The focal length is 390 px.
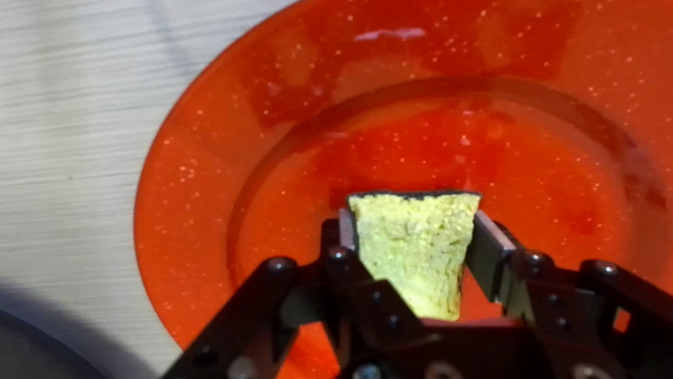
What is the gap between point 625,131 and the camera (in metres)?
0.14

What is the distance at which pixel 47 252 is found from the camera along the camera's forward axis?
7.97 inches

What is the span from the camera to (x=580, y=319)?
0.299 feet

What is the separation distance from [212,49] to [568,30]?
4.65 inches

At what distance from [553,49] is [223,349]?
0.423 ft

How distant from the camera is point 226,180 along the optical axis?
15.4cm

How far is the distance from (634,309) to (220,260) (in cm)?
15.1

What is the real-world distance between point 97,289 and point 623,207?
0.26 metres

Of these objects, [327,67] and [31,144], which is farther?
[31,144]

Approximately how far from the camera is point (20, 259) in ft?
0.68

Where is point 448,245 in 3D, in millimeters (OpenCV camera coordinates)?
(44, 22, 153)

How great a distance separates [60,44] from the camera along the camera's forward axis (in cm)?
14.3

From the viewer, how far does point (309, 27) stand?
11.9cm

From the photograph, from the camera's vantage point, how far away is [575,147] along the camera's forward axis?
149mm

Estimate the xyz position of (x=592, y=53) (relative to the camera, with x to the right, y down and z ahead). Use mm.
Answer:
(81, -43, 122)

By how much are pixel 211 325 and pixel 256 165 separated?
0.07 m

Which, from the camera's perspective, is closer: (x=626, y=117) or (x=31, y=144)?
(x=626, y=117)

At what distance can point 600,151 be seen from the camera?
14.9 cm

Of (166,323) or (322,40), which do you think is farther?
(166,323)

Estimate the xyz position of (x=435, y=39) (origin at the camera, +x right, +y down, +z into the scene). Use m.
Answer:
(0.031, -0.047, 0.122)

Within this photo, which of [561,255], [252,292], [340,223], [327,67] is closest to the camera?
[252,292]

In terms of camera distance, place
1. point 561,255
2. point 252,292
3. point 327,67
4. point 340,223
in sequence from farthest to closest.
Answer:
point 561,255 → point 340,223 → point 327,67 → point 252,292

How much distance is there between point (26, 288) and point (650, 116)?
308 millimetres
